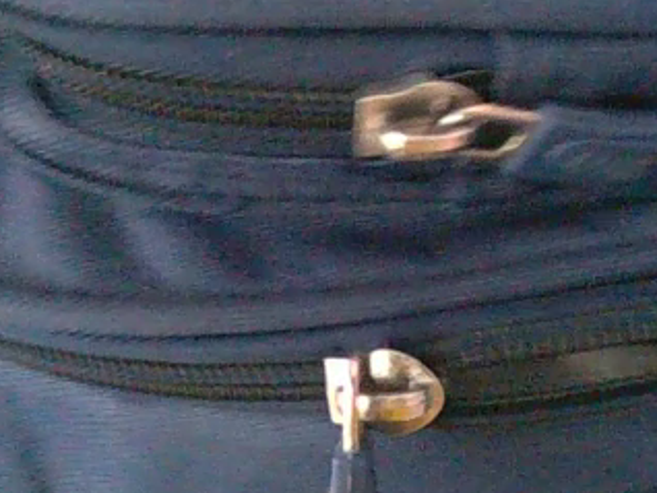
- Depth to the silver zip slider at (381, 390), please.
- 0.097m
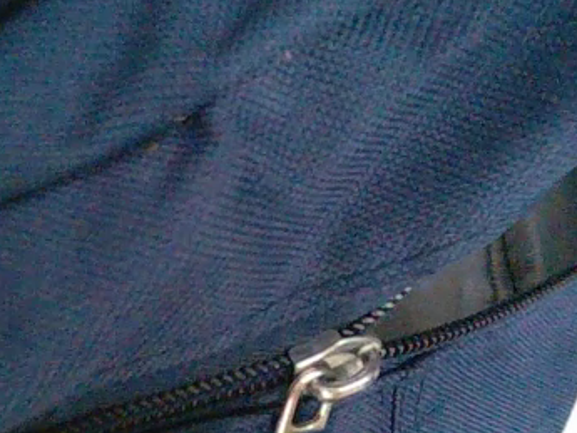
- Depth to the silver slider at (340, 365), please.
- 0.088m
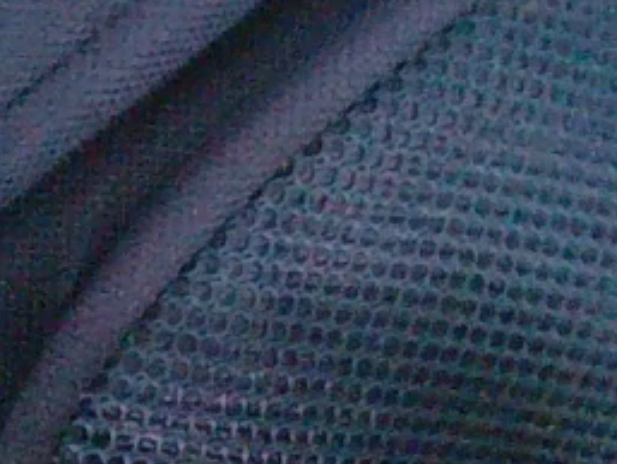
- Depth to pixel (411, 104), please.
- 0.093m
